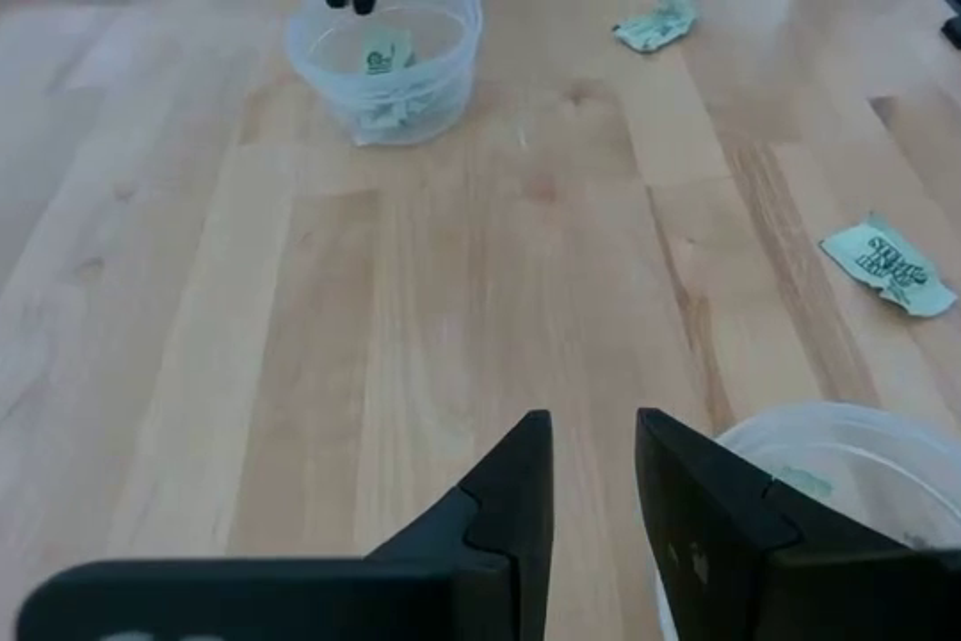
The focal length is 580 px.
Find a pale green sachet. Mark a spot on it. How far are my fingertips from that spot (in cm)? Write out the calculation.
Where the fingertips would meet: at (590, 427), depth ≈ 11.0 cm
Pale green sachet: at (871, 250), depth ≈ 26.4 cm
Forward = object depth - fingertip depth = 26.4 - 11.0 = 15.4 cm
Right of the fingertips ≈ 14.4 cm
Down from the fingertips ≈ -5.4 cm
Straight-line distance = √(forward² + right² + down²) = √(15.4² + 14.4² + (-5.4)²) = 21.8 cm
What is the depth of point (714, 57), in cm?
35.6
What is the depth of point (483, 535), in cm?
6.2
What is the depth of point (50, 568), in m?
0.21
